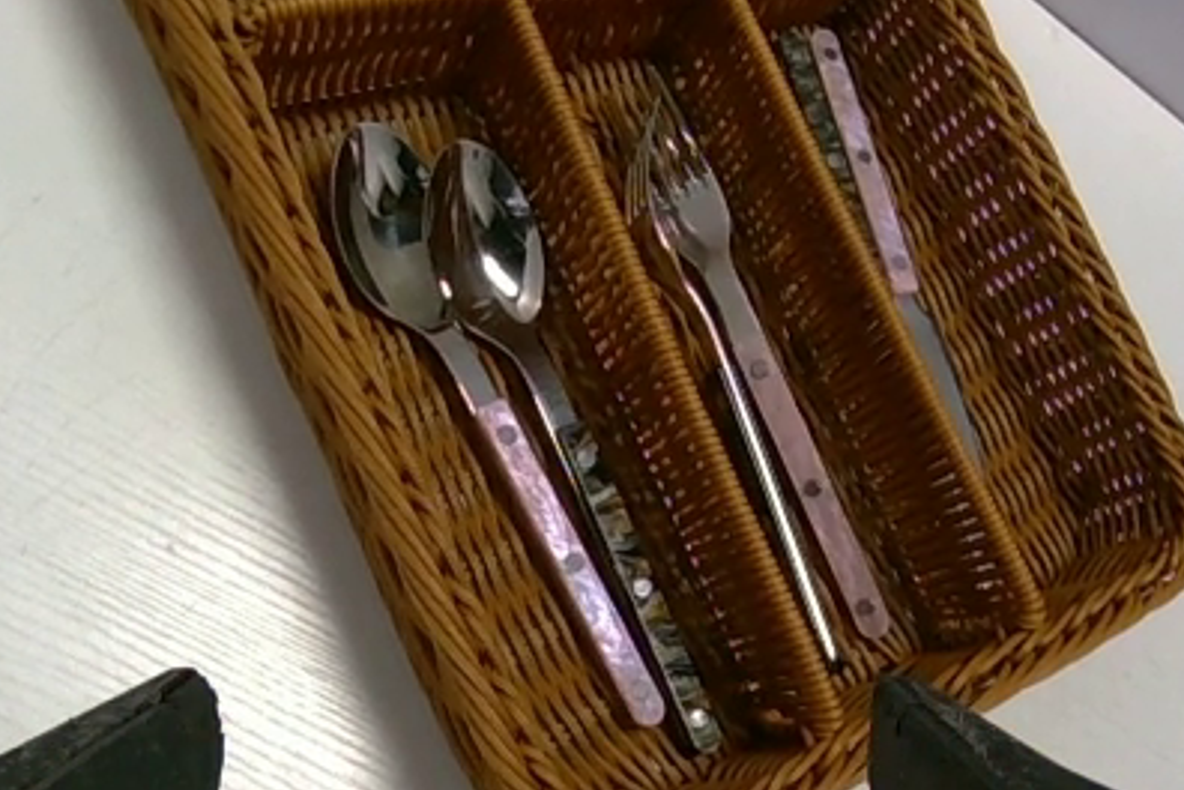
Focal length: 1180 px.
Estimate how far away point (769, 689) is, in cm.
37.3
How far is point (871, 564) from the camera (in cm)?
43.0
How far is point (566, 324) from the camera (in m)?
0.402
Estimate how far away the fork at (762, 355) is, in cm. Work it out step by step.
True span ≈ 19.9 cm
Edge pixels: (651, 127), (890, 616)
Span in the image = √((890 − 651)² + (616 − 127)²) = 544 px
Distance from the camera = focal length × true span ÷ span in the image = 1180 × 19.9 ÷ 544 = 43.2 cm
